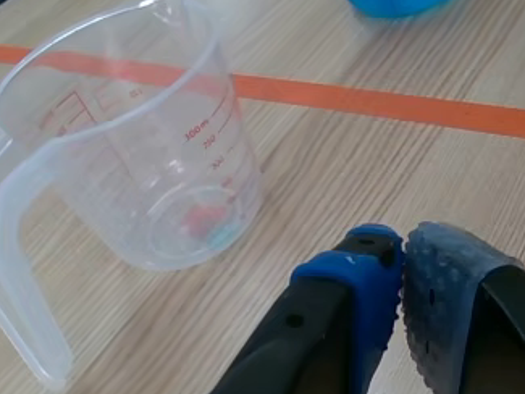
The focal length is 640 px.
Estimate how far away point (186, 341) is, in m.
0.255
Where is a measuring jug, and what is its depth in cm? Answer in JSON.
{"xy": [144, 168], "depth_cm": 22.9}
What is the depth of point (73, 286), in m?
0.293
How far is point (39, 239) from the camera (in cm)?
32.4
